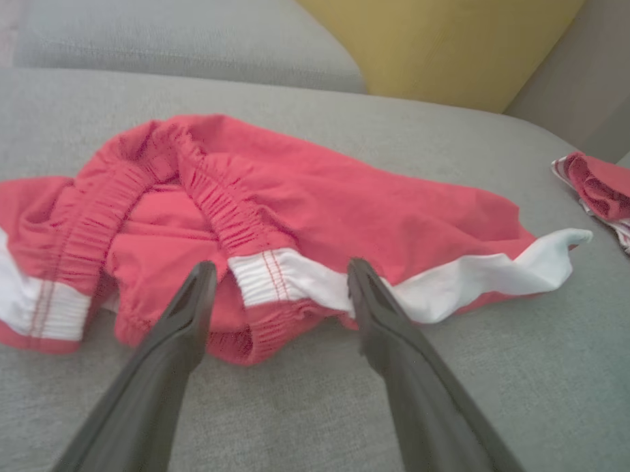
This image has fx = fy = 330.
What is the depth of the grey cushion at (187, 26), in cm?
54.0
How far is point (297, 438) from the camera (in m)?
0.142
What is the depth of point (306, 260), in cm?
13.3
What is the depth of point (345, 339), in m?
0.174
